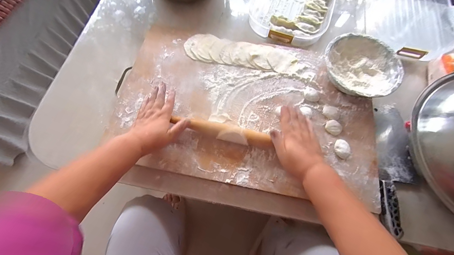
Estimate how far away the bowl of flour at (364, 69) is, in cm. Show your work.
Endpoints: (325, 64), (402, 64)
Actual size ≈ 17.8 cm
Size in pixels = 402 - 325 = 77 px
Focal length ≈ 200 px
Depth = focal length * actual size / size in pixels = 200 * 17.8 / 77 = 46.2 cm
